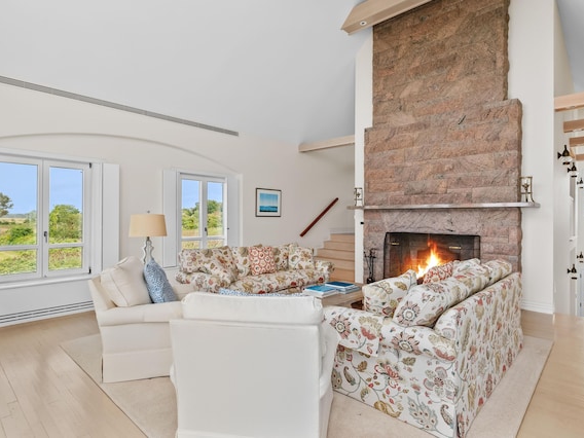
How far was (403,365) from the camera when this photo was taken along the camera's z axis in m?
2.12

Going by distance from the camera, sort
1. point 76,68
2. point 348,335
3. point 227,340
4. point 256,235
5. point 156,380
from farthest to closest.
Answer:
point 256,235 > point 76,68 > point 156,380 > point 348,335 > point 227,340

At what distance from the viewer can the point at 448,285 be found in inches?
87.7

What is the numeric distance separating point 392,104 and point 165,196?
12.8 feet

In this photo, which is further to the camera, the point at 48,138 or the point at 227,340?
the point at 48,138

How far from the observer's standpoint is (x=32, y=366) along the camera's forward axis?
3.03 m

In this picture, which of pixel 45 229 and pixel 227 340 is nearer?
pixel 227 340

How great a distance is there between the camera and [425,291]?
2071mm

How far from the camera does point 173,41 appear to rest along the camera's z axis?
4538mm

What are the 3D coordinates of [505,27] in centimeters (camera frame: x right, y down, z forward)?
(282, -254, 458)

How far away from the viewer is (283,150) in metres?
7.23

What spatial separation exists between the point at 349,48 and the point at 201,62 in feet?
8.46

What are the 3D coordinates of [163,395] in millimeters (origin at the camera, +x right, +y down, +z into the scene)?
(-914, 1261, 2501)

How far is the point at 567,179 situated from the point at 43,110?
25.2 ft

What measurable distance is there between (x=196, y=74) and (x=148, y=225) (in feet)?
7.93

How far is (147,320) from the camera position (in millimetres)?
2665

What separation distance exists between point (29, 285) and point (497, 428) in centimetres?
498

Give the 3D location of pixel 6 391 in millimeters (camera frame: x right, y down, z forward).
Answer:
(-2097, 1266, 2583)

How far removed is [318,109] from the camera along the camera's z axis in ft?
22.5

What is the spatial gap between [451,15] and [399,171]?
90.2 inches

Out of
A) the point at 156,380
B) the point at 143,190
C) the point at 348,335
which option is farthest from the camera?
the point at 143,190

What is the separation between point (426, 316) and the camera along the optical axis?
2047 millimetres

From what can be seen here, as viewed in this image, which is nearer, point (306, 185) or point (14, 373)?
point (14, 373)
